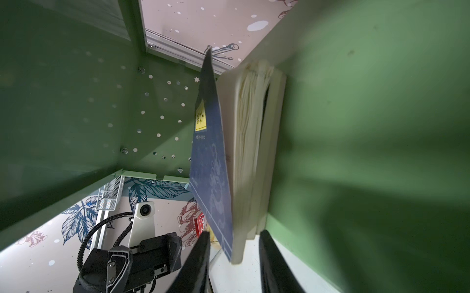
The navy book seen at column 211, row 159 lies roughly 0.063 meters from the fingertips.
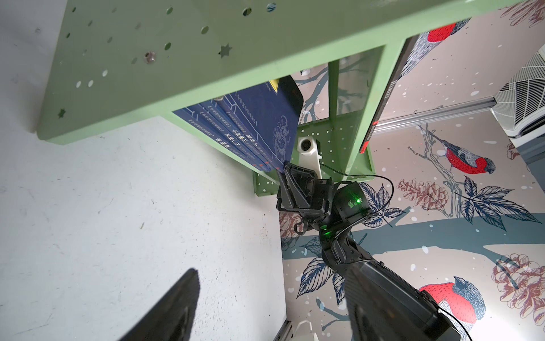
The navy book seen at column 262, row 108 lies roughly 0.167 meters from the fingertips.
